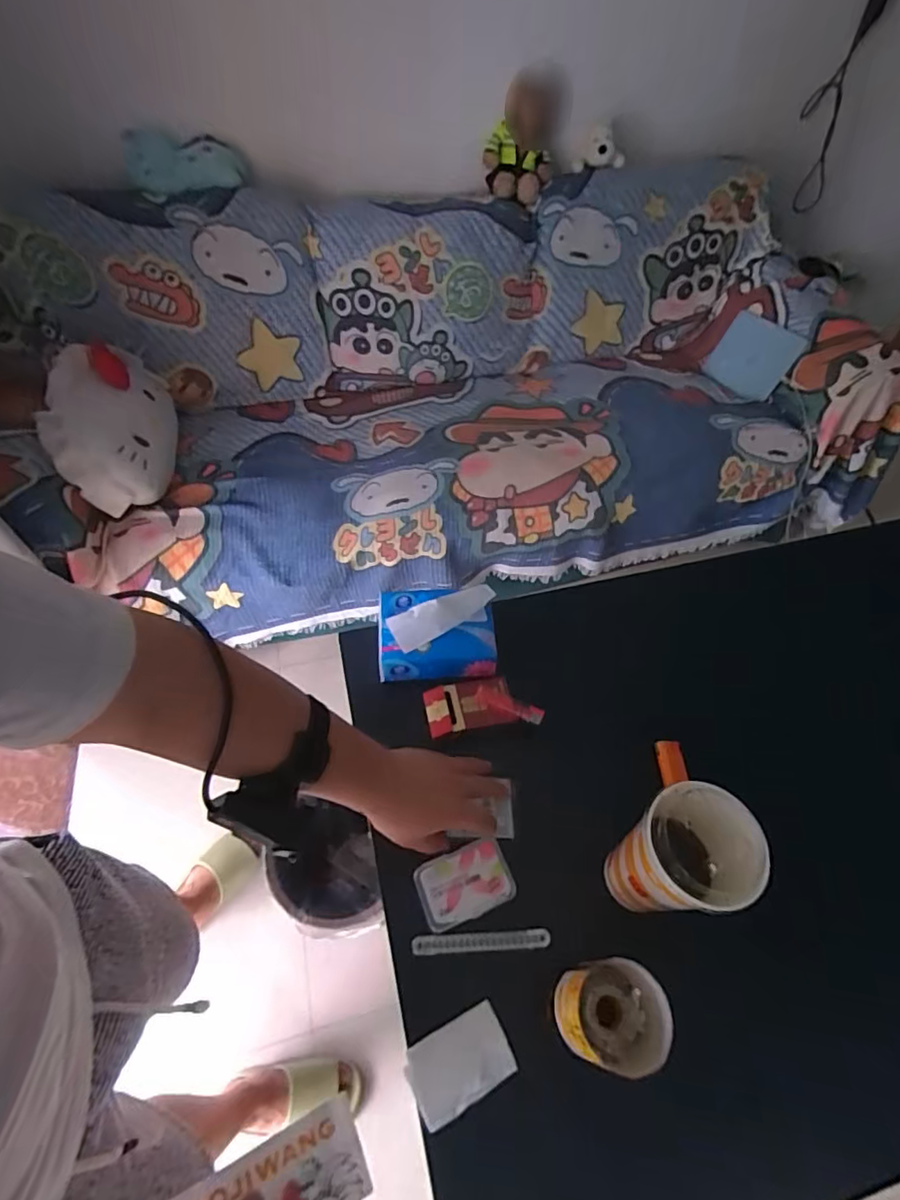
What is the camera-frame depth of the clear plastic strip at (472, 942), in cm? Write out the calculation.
Opposite edges: (411, 947), (551, 938)
True size across the line of sight ≈ 12.9 cm
Size in the image = sqrt((551 - 411)^2 + (947 - 938)^2) = 140 px
Focal length ≈ 550 px
Depth = focal length * true size / size in the image = 550 * 12.9 / 140 = 50.7 cm
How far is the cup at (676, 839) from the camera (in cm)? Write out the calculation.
Opposite edges: (605, 859), (770, 859)
True size across the line of sight ≈ 13.8 cm
Size in the image = 770 - 605 = 165 px
Depth = focal length * true size / size in the image = 550 * 13.8 / 165 = 46.0 cm
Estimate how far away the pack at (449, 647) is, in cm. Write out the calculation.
Opposite edges: (377, 633), (495, 633)
True size across the line of sight ≈ 13.9 cm
Size in the image = 495 - 377 = 118 px
Depth = focal length * true size / size in the image = 550 * 13.9 / 118 = 64.8 cm
